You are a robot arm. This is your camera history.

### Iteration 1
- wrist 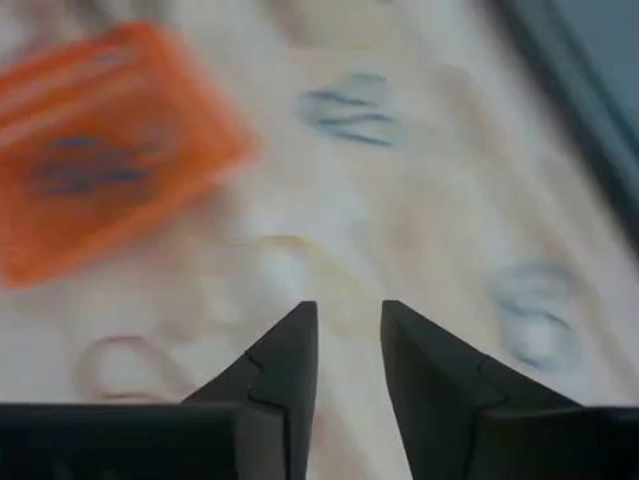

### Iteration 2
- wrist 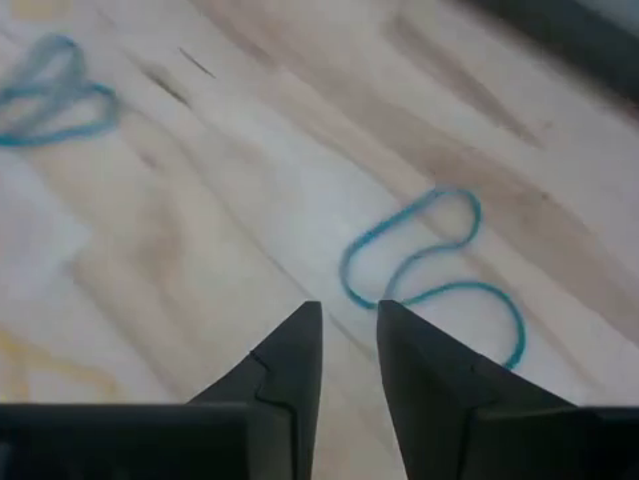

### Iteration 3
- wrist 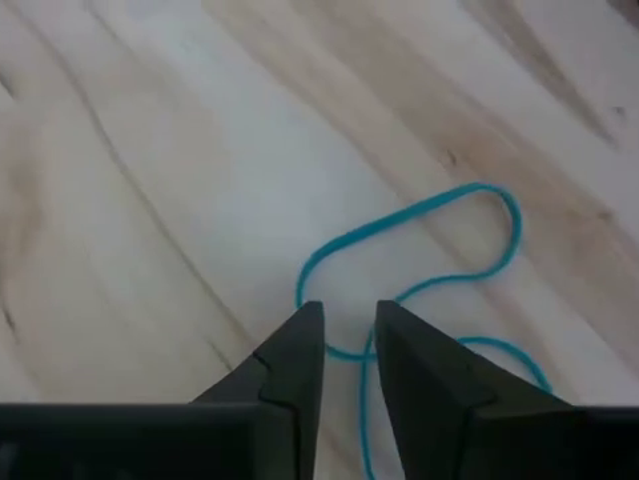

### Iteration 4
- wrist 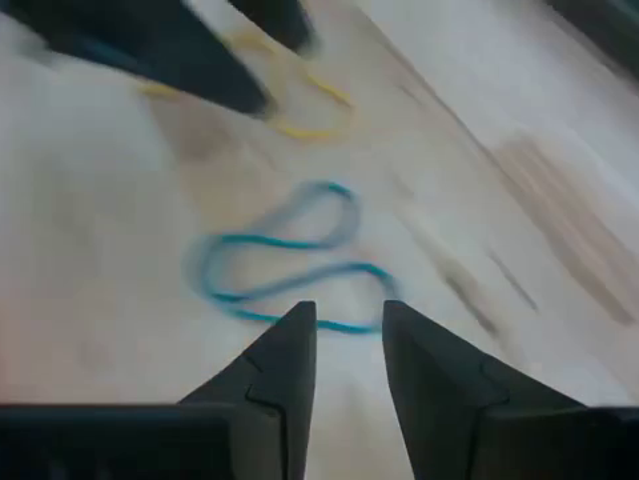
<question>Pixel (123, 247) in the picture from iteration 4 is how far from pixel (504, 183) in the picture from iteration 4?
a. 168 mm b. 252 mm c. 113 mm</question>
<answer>a. 168 mm</answer>
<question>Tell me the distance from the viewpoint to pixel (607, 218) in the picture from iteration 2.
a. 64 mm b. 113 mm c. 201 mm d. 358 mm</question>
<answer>c. 201 mm</answer>
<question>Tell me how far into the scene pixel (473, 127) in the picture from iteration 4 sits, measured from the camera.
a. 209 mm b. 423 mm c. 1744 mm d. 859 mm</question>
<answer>a. 209 mm</answer>
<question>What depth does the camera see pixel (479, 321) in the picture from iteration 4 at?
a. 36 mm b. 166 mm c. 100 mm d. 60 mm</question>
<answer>b. 166 mm</answer>
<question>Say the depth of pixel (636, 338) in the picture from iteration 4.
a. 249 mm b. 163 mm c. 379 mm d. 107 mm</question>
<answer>b. 163 mm</answer>
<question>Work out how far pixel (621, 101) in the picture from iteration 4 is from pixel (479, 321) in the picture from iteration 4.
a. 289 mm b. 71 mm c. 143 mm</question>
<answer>c. 143 mm</answer>
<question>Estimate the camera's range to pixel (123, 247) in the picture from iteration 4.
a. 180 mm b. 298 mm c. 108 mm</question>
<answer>a. 180 mm</answer>
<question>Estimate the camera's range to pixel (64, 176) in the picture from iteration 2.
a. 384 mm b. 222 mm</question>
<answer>b. 222 mm</answer>
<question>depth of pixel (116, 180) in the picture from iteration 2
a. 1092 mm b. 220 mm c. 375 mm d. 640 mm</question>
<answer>b. 220 mm</answer>
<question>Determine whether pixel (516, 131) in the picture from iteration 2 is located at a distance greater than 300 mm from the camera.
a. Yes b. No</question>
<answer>b. No</answer>
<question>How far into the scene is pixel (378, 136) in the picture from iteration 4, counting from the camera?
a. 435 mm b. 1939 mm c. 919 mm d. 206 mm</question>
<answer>d. 206 mm</answer>
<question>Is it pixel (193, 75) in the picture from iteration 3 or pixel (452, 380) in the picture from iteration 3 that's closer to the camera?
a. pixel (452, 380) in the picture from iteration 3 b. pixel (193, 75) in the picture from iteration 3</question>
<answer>a. pixel (452, 380) in the picture from iteration 3</answer>
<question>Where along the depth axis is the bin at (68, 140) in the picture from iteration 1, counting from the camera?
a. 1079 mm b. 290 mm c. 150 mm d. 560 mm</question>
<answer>b. 290 mm</answer>
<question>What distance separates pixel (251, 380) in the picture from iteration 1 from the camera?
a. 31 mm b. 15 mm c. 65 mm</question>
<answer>c. 65 mm</answer>
